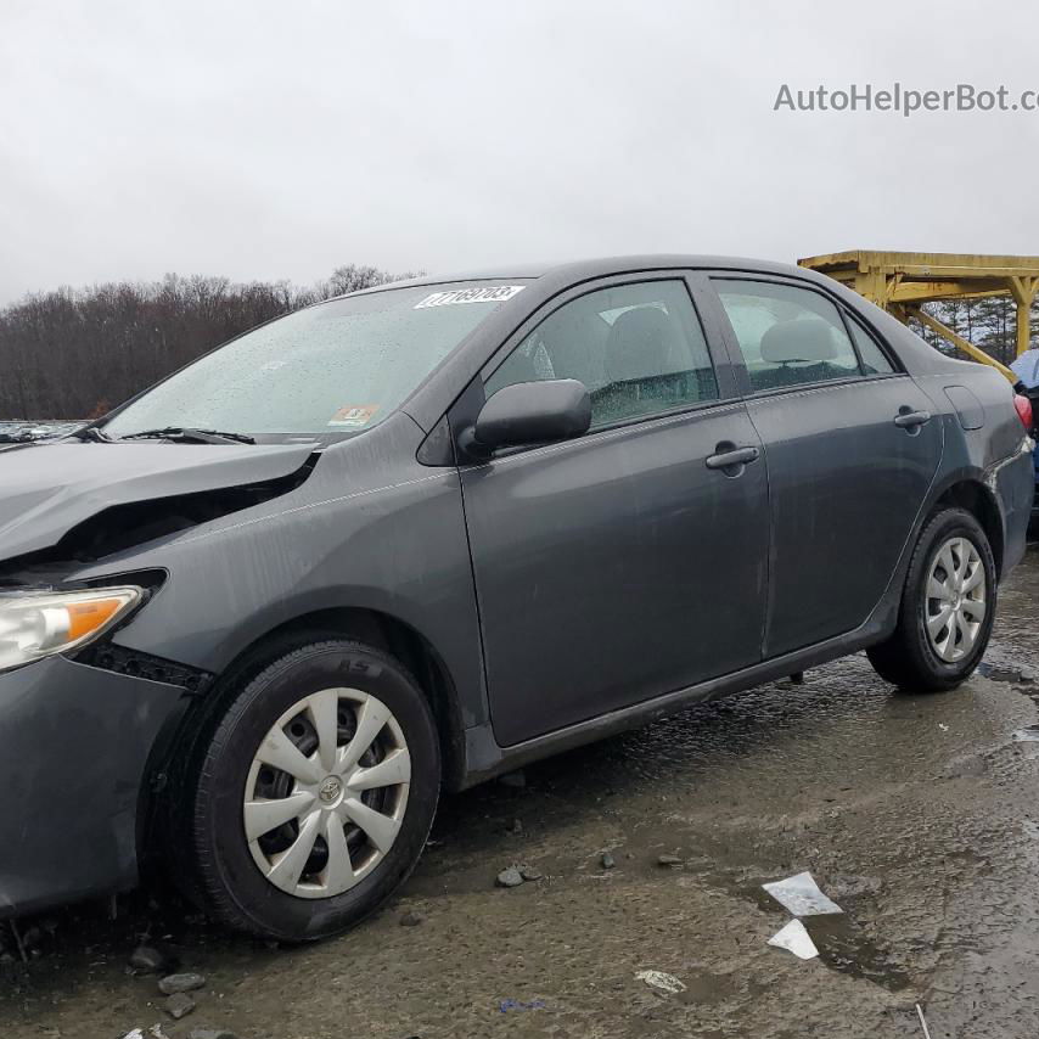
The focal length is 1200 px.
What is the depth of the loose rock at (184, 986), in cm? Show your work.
Edges: (157, 987), (205, 979)
True size: about 10.8 cm
Apparent size = sqrt((205 - 157)^2 + (987 - 979)^2) = 49 px
Depth = focal length * true size / apparent size = 1200 * 10.8 / 49 = 264.5 cm
